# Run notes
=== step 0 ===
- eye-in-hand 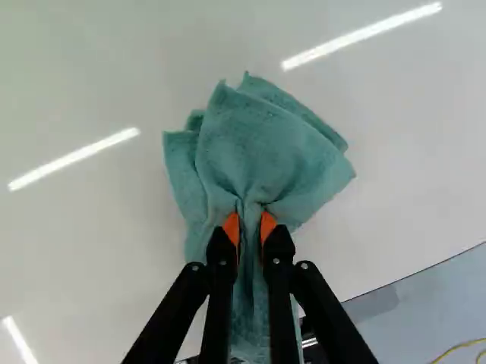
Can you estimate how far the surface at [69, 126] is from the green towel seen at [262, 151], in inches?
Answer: The 3D distance between the green towel seen at [262, 151] and the surface at [69, 126] comes to 8.7 inches.
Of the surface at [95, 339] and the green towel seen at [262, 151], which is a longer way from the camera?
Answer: Of the surface at [95, 339] and the green towel seen at [262, 151], the camera is farther from the surface at [95, 339].
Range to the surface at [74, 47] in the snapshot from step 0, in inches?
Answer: The range from the camera to the surface at [74, 47] in the snapshot from step 0 is 7.5 inches.
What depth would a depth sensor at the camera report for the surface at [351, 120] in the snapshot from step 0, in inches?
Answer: The surface at [351, 120] in the snapshot from step 0 sits 7.7 inches from the camera.
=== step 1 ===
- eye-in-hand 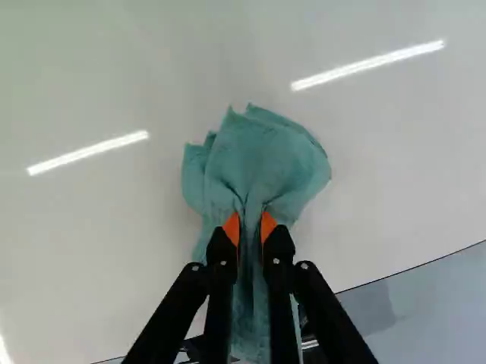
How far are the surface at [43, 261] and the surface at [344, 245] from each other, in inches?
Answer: Measured in 3D, the distance from the surface at [43, 261] to the surface at [344, 245] is 17.4 inches.
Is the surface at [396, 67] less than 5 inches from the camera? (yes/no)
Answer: no
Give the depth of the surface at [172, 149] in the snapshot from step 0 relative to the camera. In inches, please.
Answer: As far as I can tell, the surface at [172, 149] in the snapshot from step 0 is 7.0 inches from the camera.
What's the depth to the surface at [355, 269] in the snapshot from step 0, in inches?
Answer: The camera is separated from the surface at [355, 269] in the snapshot from step 0 by 8.5 inches.
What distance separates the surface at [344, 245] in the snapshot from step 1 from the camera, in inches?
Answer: The surface at [344, 245] in the snapshot from step 1 has a depth from the camera of 10.0 inches.
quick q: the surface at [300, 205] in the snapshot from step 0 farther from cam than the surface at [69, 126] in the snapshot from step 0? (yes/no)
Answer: no
